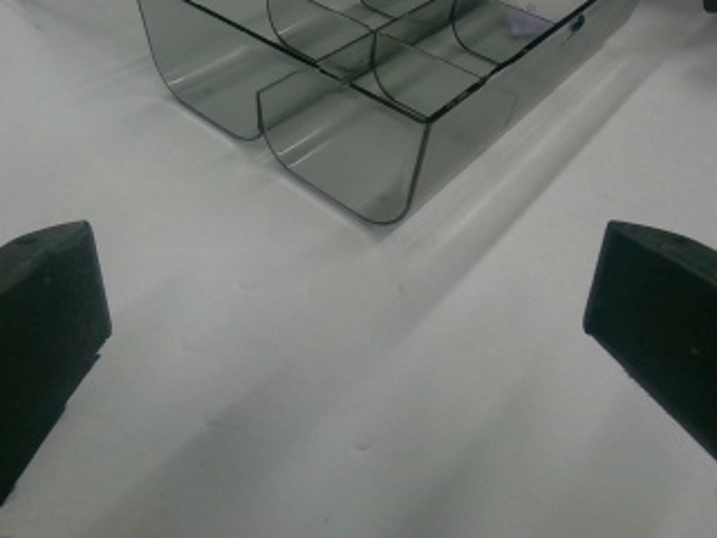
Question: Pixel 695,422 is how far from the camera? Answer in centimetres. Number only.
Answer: 7.0

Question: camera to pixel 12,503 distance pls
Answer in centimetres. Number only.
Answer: 9.8

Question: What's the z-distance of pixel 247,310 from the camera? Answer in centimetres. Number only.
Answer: 13.5

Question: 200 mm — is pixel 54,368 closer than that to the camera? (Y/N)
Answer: Y

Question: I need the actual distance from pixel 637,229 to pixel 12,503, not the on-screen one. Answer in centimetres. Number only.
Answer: 13.3

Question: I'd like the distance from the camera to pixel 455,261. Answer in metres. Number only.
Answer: 0.155

